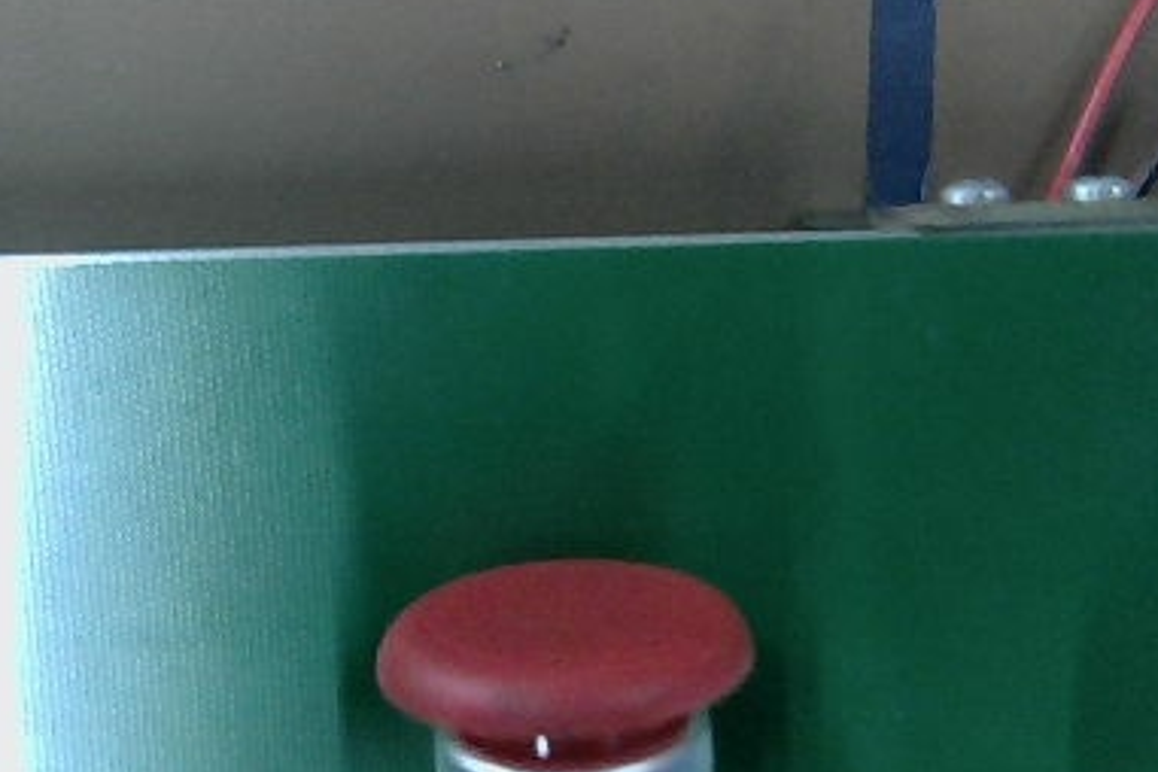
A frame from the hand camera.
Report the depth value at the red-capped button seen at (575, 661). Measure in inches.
5.9 inches
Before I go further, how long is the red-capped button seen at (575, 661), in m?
0.042 metres
